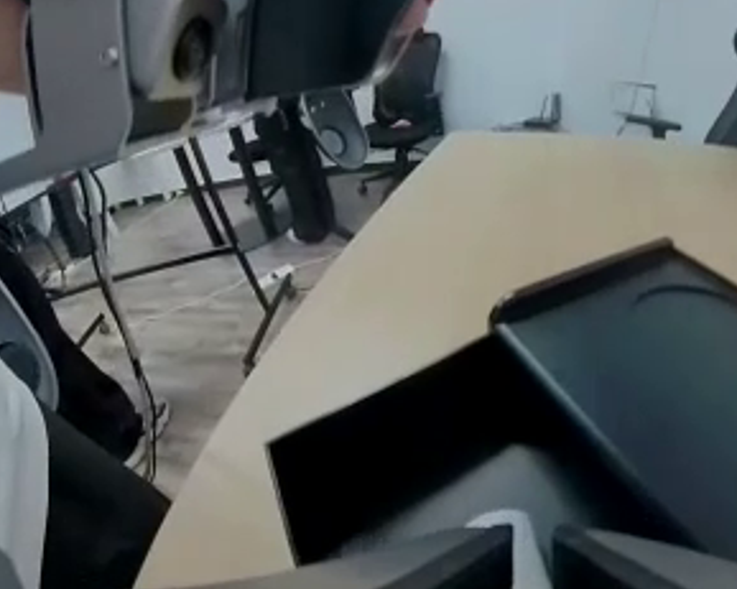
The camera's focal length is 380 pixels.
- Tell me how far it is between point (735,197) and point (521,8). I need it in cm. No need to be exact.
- 244 cm
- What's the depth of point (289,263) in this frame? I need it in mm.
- 2327 mm
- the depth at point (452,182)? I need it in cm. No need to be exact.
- 60 cm
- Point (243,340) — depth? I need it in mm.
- 1830 mm
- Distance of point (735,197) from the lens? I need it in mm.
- 391 mm
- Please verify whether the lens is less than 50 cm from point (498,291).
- Yes
